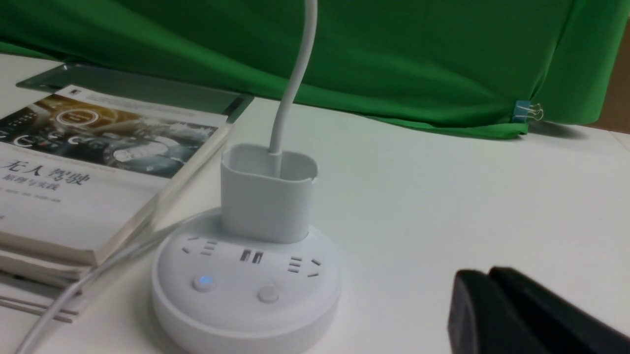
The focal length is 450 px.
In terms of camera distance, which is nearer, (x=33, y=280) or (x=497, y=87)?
(x=33, y=280)

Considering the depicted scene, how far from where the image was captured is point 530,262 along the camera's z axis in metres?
0.39

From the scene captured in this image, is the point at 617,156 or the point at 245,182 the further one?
the point at 617,156

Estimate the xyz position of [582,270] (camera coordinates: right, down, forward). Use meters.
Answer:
(0.232, 0.077, 0.390)

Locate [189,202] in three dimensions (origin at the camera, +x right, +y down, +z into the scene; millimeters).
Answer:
(-115, 18, 412)

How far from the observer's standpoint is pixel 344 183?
464 mm

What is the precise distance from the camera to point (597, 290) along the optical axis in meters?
0.37

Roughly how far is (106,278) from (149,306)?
0.137 feet

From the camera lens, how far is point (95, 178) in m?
0.36

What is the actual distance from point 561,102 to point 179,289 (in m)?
0.51

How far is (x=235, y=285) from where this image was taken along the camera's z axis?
28.8cm

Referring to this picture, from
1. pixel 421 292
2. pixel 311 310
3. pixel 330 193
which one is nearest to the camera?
pixel 311 310

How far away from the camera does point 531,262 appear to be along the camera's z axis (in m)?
0.39

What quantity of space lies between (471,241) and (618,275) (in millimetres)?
126

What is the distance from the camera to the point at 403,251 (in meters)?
0.39

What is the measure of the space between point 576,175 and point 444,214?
0.20m

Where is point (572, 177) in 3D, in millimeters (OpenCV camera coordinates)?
(300, -6, 522)

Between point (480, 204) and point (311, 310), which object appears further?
point (480, 204)

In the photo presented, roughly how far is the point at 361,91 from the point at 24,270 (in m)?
0.43

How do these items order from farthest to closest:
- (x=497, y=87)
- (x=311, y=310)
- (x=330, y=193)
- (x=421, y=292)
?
(x=497, y=87), (x=330, y=193), (x=421, y=292), (x=311, y=310)

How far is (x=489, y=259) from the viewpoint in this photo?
39.0cm

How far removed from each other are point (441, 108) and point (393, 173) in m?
0.15

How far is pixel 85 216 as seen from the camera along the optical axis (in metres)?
0.33
